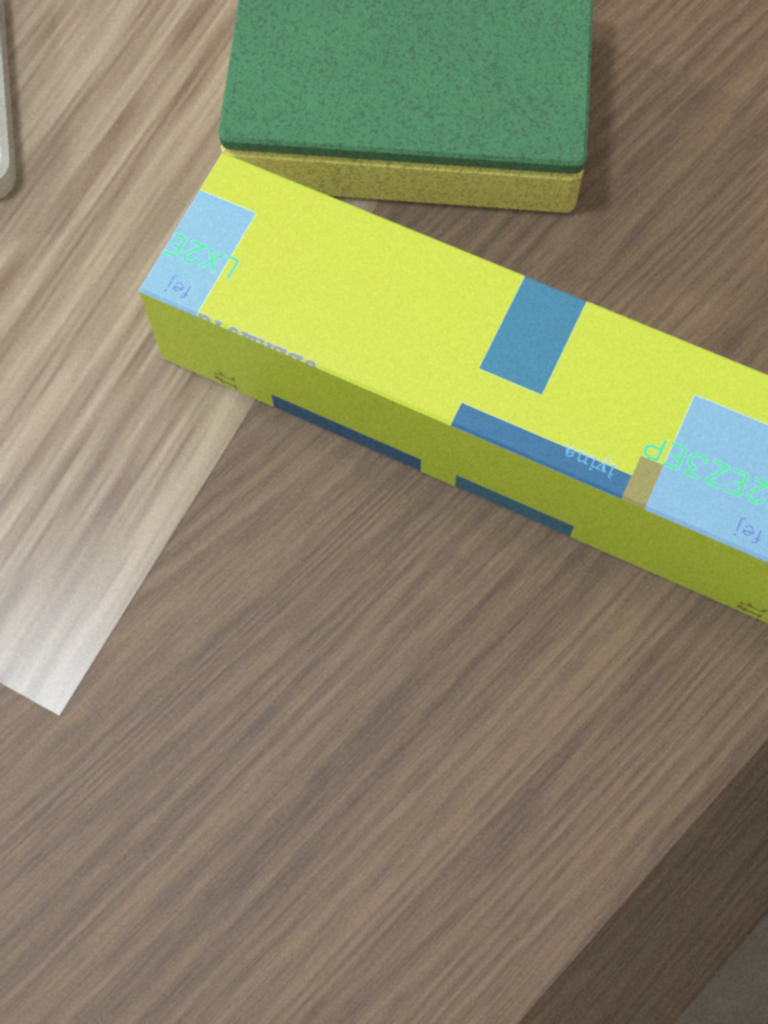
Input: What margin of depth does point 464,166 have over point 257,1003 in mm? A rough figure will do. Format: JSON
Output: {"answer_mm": 57}
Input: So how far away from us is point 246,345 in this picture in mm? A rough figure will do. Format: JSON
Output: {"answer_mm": 357}
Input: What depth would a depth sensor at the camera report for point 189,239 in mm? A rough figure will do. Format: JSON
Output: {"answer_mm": 362}
